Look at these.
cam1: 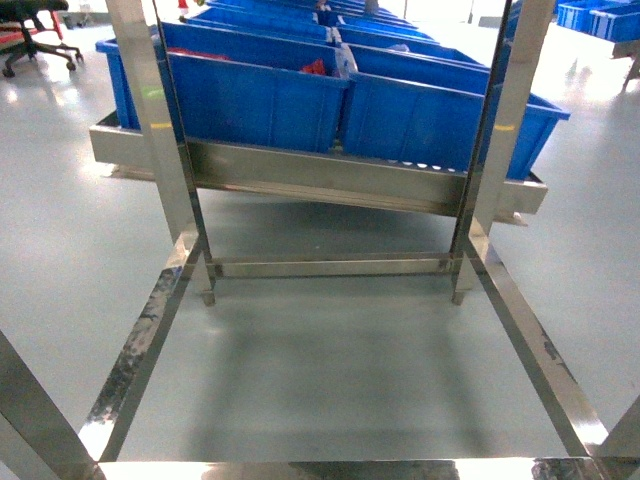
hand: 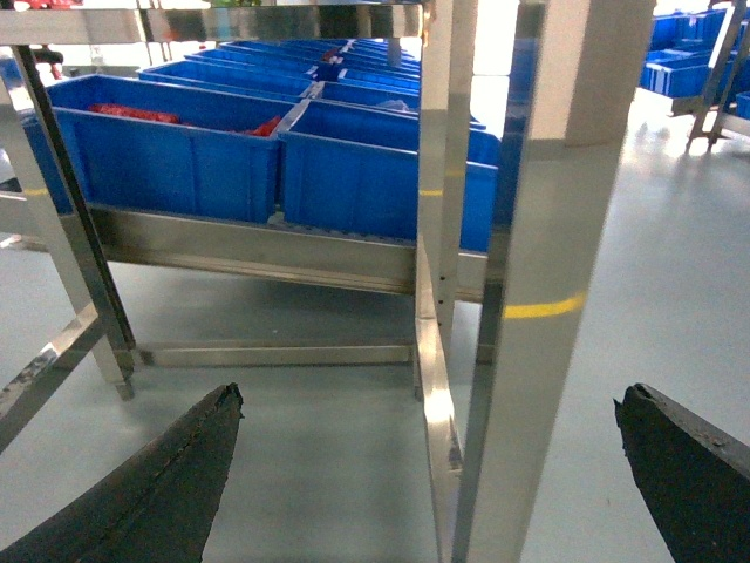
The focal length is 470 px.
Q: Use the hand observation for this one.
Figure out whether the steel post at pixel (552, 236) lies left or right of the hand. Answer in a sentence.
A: Relative to the gripper, the steel post at pixel (552, 236) is on the right.
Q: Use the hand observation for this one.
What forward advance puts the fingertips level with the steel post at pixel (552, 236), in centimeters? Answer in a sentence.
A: Ignoring sideways offset, the steel post at pixel (552, 236) is ahead of the fingertips along the gripper's axis by 9.6 centimeters.
